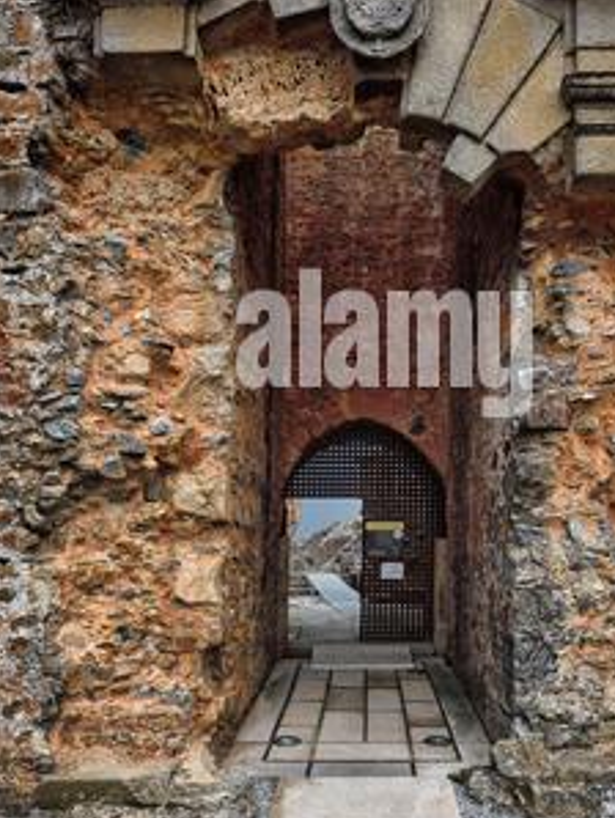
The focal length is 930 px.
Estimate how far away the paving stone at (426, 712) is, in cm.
485.2
